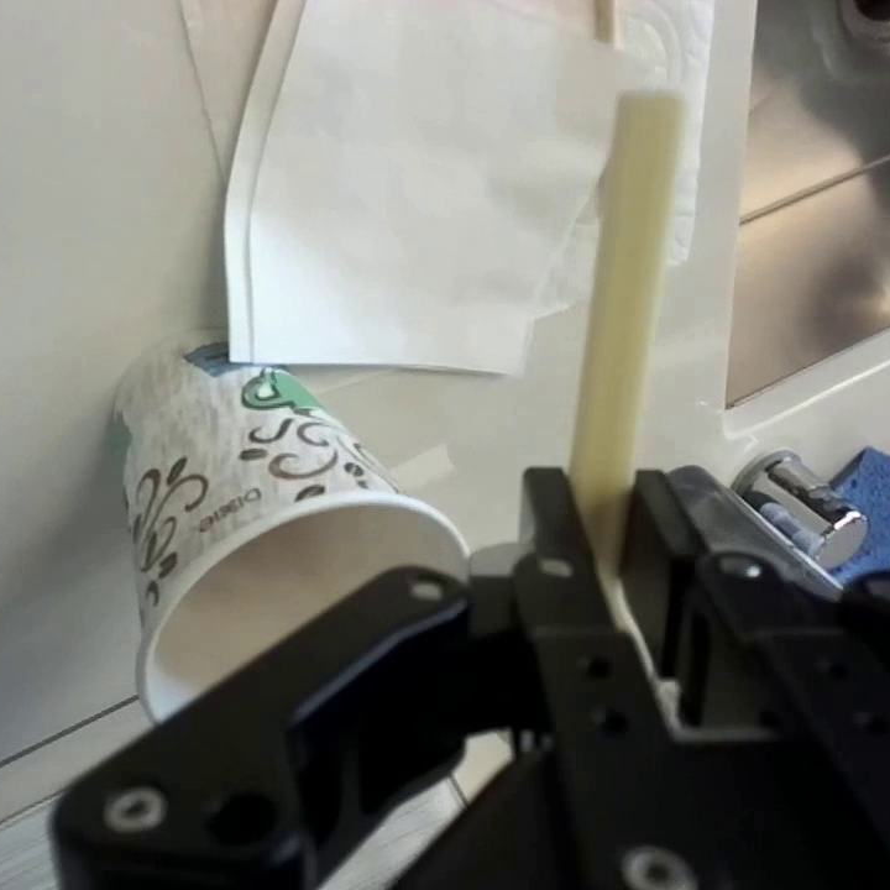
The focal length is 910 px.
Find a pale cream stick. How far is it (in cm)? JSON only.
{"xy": [640, 171], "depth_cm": 13.6}
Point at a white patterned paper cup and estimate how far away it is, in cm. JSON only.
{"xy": [272, 514], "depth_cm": 20.5}
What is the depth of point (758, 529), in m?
0.447
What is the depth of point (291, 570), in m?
0.296
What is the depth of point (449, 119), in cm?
28.9
